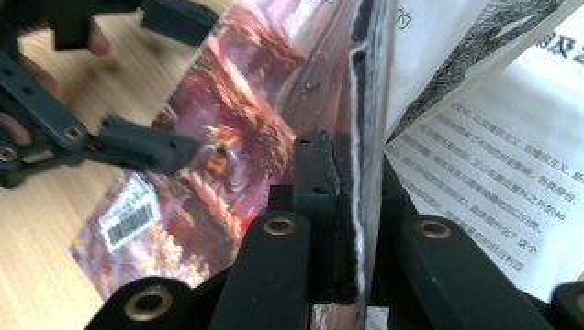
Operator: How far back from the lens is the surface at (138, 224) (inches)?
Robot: Somewhere near 9 in.
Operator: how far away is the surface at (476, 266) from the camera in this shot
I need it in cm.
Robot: Around 6 cm.
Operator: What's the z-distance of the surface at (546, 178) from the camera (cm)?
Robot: The surface at (546, 178) sits about 15 cm away.
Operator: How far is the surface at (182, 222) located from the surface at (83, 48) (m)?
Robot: They're about 0.11 m apart.
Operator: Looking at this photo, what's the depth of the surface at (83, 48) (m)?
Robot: Roughly 0.22 m from the viewpoint.
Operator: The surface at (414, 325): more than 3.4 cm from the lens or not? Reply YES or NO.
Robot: YES
